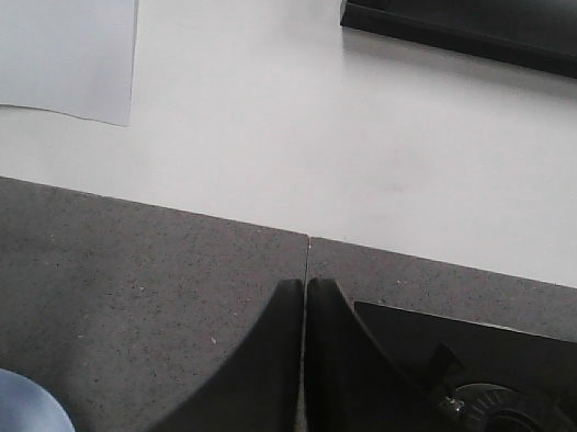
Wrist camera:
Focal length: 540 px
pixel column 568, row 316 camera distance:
69 cm
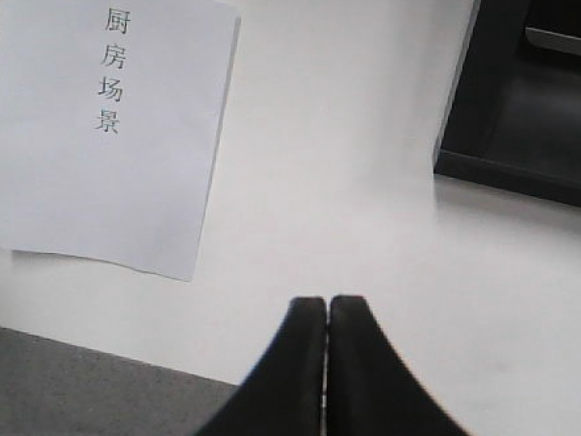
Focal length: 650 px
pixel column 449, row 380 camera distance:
68 cm
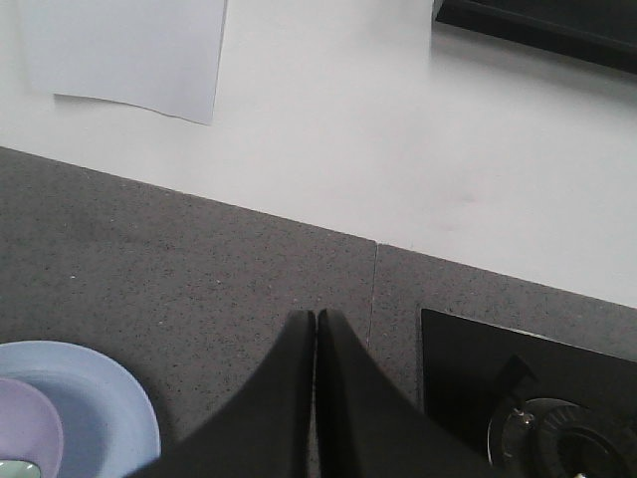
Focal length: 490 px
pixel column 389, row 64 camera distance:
52 cm
